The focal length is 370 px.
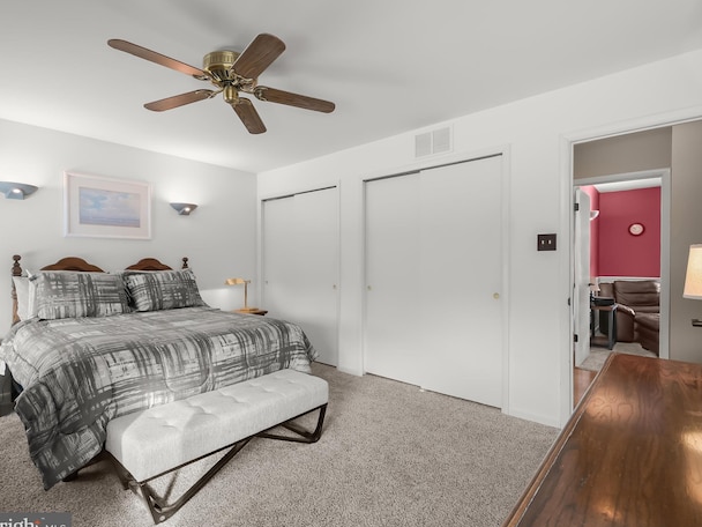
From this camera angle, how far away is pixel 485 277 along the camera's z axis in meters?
3.01

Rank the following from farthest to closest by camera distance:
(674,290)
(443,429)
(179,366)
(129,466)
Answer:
(674,290)
(443,429)
(179,366)
(129,466)

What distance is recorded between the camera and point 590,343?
16.1ft

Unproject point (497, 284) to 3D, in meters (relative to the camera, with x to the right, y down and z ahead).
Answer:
(1.18, 0.17, 2.96)

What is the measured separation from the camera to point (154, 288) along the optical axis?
3.47 meters

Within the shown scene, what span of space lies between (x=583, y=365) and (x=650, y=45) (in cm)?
321

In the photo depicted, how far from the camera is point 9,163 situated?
3177mm

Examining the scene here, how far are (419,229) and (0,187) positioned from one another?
3.59 m

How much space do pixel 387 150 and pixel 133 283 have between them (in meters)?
2.74

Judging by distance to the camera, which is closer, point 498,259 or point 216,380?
point 216,380

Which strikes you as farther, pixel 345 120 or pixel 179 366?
pixel 345 120

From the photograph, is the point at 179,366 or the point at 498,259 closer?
the point at 179,366

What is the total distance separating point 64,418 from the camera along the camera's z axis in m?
1.78

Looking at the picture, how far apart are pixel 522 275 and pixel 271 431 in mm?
2155

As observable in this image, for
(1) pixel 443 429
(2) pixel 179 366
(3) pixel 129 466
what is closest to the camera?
(3) pixel 129 466

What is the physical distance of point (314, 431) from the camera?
2.47 metres

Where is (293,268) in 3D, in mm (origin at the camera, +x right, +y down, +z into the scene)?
(-725, 66, 4672)

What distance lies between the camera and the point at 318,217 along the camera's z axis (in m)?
4.33

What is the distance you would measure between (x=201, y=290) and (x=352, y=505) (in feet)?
11.0

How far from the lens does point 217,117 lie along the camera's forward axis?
3.10 metres

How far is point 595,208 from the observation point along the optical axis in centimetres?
636

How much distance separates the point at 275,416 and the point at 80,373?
40.6 inches

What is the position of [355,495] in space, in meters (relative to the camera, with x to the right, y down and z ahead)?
(0.02, 1.18, 1.87)
